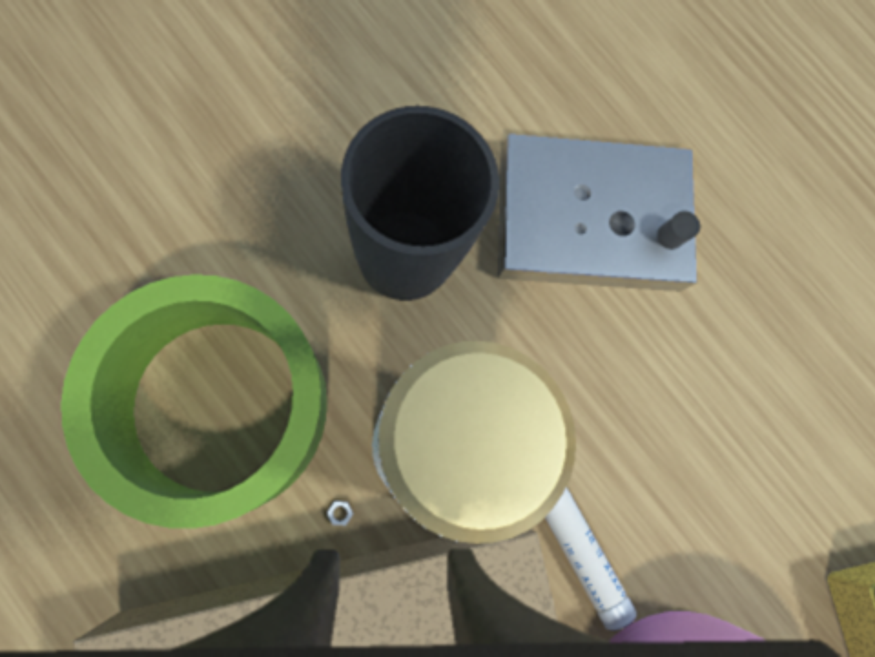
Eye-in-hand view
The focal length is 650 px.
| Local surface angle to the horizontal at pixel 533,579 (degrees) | 0 deg |
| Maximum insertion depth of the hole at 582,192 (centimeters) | 0.5 centimeters |
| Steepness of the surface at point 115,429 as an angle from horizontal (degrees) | 90 deg |
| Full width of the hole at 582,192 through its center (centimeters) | 0.8 centimeters |
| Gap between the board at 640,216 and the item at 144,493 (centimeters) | 9.5 centimeters |
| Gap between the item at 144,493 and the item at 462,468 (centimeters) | 2.3 centimeters |
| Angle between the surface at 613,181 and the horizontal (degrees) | 0 deg |
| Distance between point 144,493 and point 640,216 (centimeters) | 24.8 centimeters |
